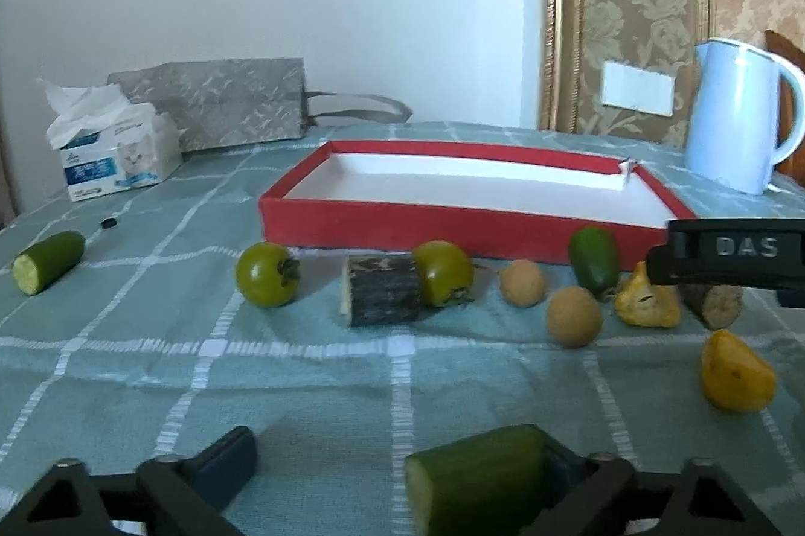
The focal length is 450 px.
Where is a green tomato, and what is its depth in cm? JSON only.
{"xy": [267, 272], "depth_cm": 22.4}
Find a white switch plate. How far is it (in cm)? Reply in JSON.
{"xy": [626, 87], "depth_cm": 70.4}
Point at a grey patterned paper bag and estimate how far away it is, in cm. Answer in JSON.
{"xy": [234, 100], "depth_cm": 52.9}
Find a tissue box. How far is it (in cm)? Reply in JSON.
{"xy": [136, 152], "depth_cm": 42.5}
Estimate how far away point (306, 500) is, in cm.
14.1
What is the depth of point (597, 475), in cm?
8.6
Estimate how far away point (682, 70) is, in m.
0.672
